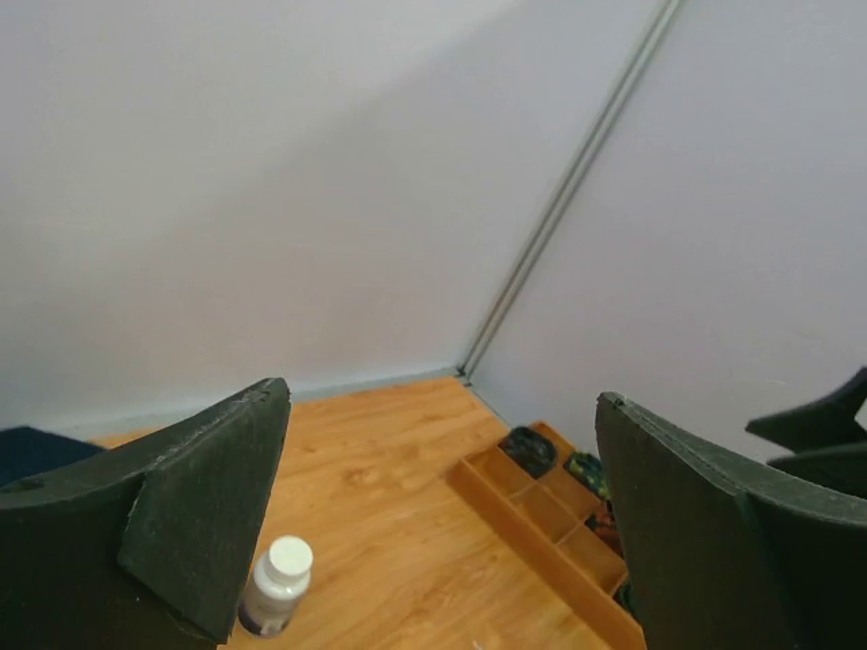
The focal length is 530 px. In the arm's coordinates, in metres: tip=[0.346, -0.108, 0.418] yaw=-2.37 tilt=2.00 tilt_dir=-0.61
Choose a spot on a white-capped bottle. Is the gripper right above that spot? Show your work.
White-capped bottle: at (278, 582)
Spot straight below the gripper: below the picture
Gap right in the picture ≈ -0.011 m
Gap up in the picture ≈ 0.192 m
Picture right, in the arm's axes = (cos(yaw), sin(yaw)) = (cos(-2.37), sin(-2.37)) = (-0.717, -0.697)
Picture up, in the arm's axes = (-sin(yaw), cos(yaw)) = (0.697, -0.717)
Move = gap right × picture right + gap up × picture up = -0.011 × (-0.717, -0.697) + 0.192 × (0.697, -0.717) = (0.142, -0.130) m
New position = tip + move = (0.346, -0.108) + (0.142, -0.130) = (0.488, -0.238) m
Distance to move = √(0.142² + (-0.130)²) = 0.193 m
Lined up (within 0.02 m)? 0.193 ≥ 0.02, so no
